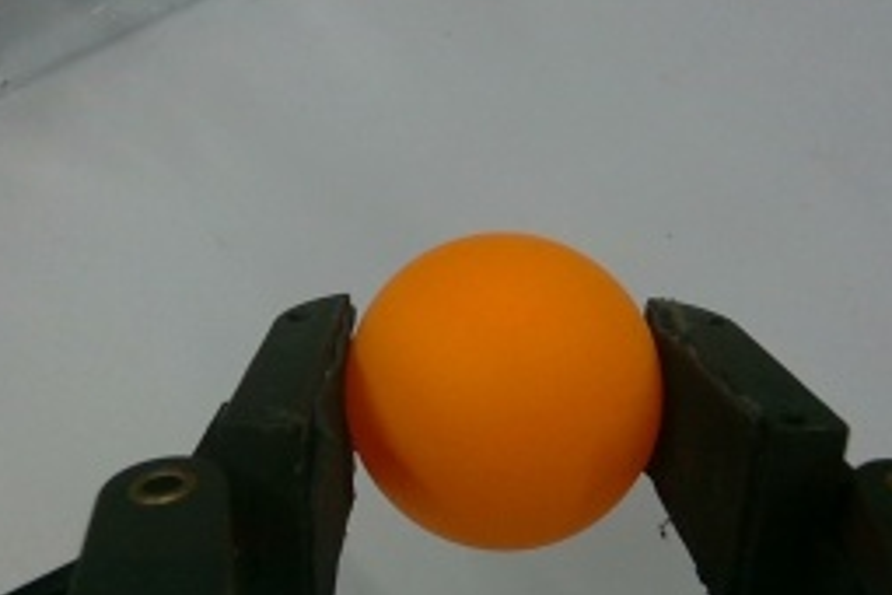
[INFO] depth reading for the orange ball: 7.6 centimeters
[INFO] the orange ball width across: 3.5 centimeters
